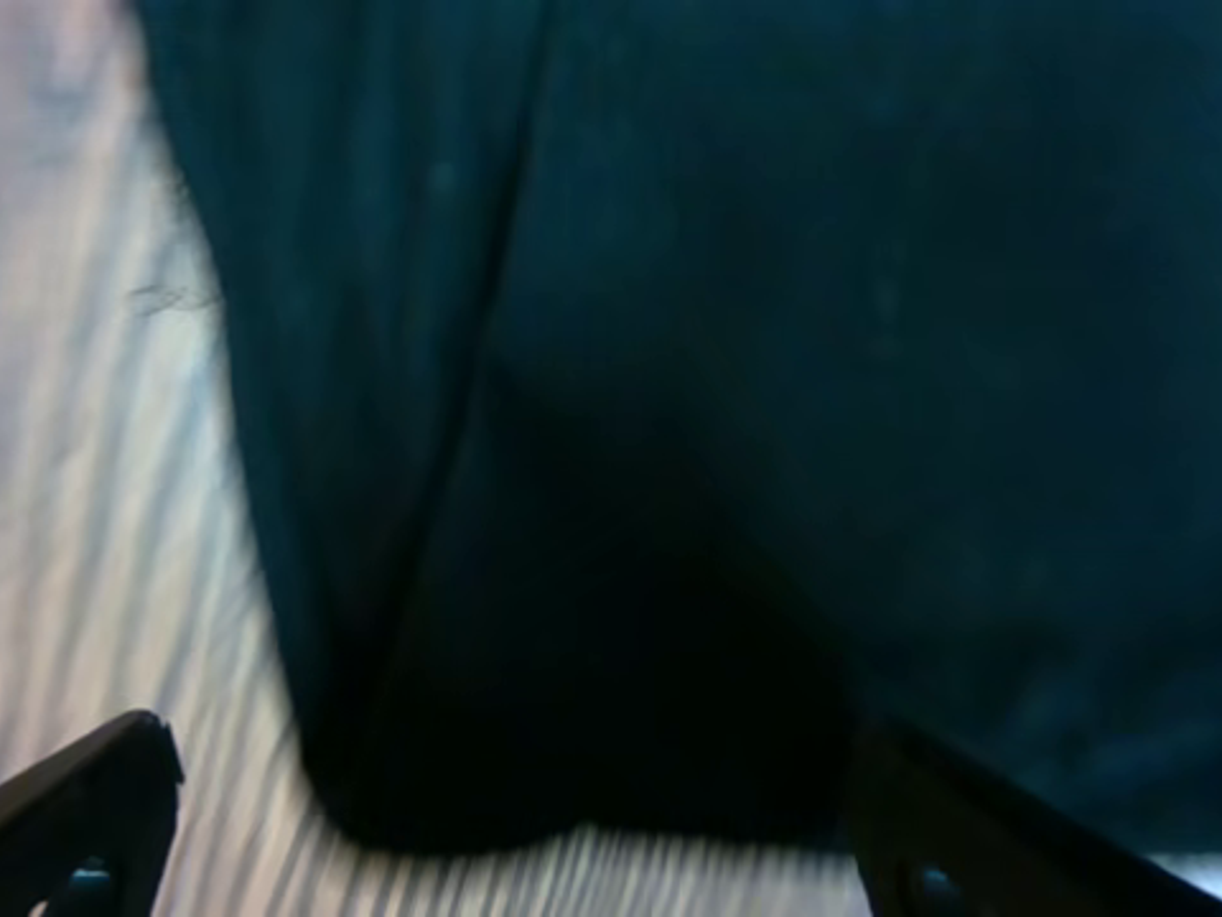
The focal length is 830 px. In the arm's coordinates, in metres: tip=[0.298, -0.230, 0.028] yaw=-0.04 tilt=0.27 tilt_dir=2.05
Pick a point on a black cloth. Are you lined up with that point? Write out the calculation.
Black cloth: pixel (780, 314)
Going straight down, the gripper lands at: (540, 634)
Offset right in the image ~ 0.033 m
Offset up in the image ~ 0.050 m
Image right, in the arm's axes = (cos(yaw), sin(yaw)) = (cos(-0.04), sin(-0.04)) = (0.999, -0.040)
Image up, in the arm's axes = (-sin(yaw), cos(yaw)) = (0.040, 0.999)
Move = offset right * image right + offset up * image up = 0.033 * (0.999, -0.040) + 0.050 * (0.040, 0.999) = (0.035, 0.049) m
Goal = tip + move = (0.298, -0.230) + (0.035, 0.049) = (0.333, -0.181) m
Length of the move = sqrt(0.035**2 + 0.049**2) = 0.060 m
Lined up (within 0.02 m)? 0.060 >= 0.02, so no
